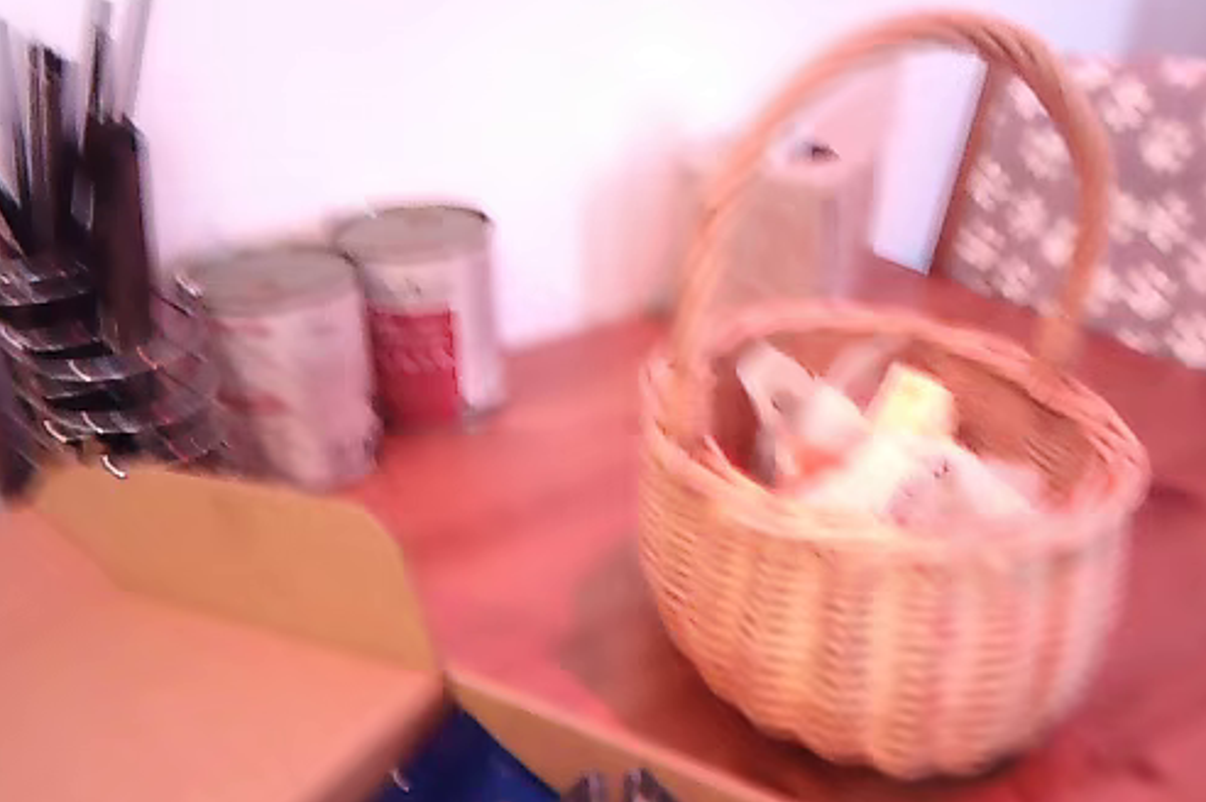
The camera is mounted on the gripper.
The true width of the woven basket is 19.0 cm.
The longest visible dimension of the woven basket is 27.6 cm.
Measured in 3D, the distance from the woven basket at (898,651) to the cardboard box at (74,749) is 29.6 cm.
